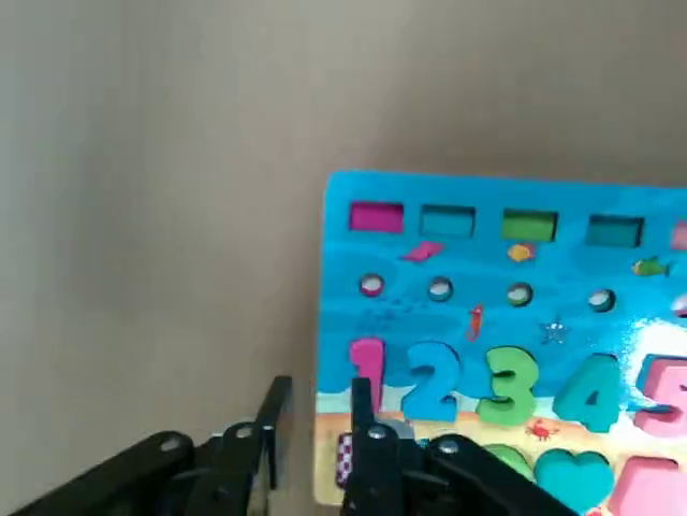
I'd like the distance from the camera to the point at (631,34).
A: 0.08 meters B: 0.17 meters C: 0.37 meters

B: 0.17 meters

Which is nearer in depth, the point at (586,47) or the point at (565,429)?
A: the point at (586,47) B: the point at (565,429)

A: the point at (586,47)

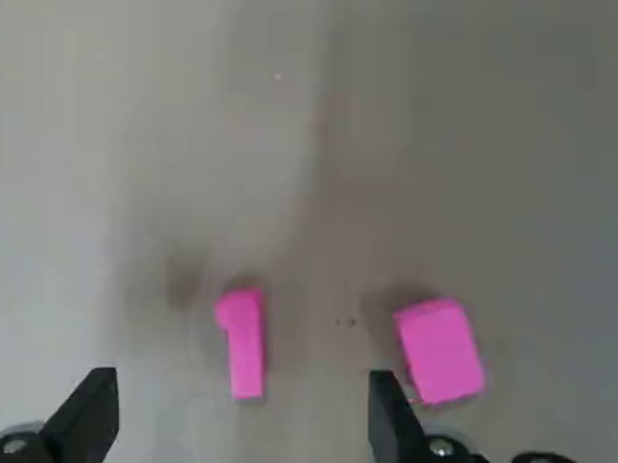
I'd like the distance from the camera to the point at (22,24).
A: 0.17 meters B: 0.04 meters C: 0.08 meters

A: 0.17 meters

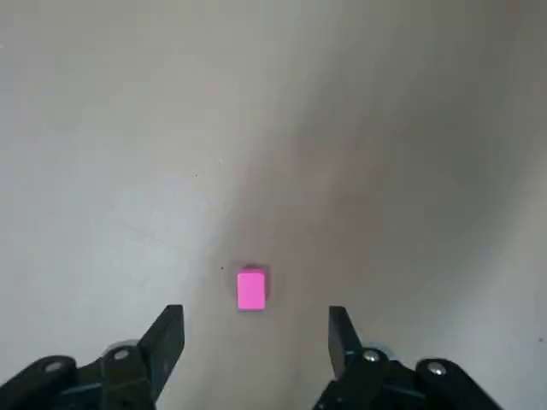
I'd like the distance from the camera to the point at (238,348).
A: 0.07 meters B: 0.14 meters C: 0.30 meters D: 0.64 meters

C: 0.30 meters

